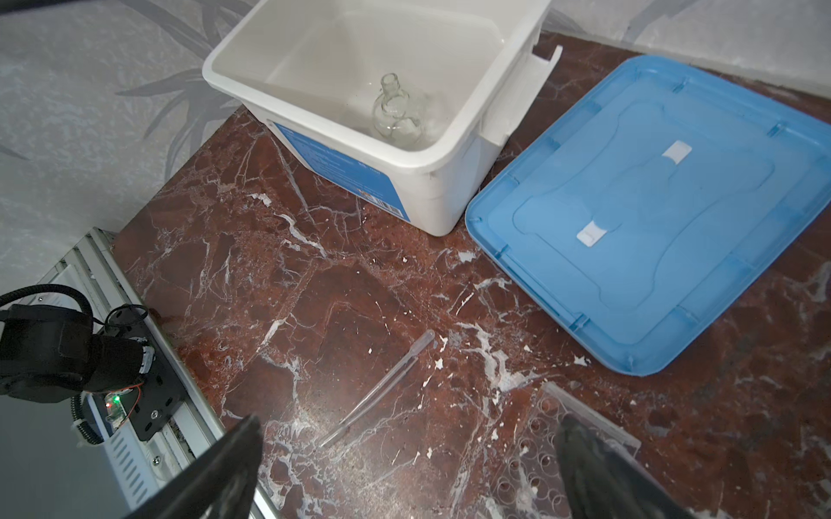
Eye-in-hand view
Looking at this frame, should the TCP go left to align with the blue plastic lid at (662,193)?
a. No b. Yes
a.
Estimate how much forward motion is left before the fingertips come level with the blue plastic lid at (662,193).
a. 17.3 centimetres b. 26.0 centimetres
b.
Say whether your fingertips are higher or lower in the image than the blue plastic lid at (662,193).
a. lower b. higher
a.
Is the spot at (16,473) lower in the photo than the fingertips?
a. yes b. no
a.
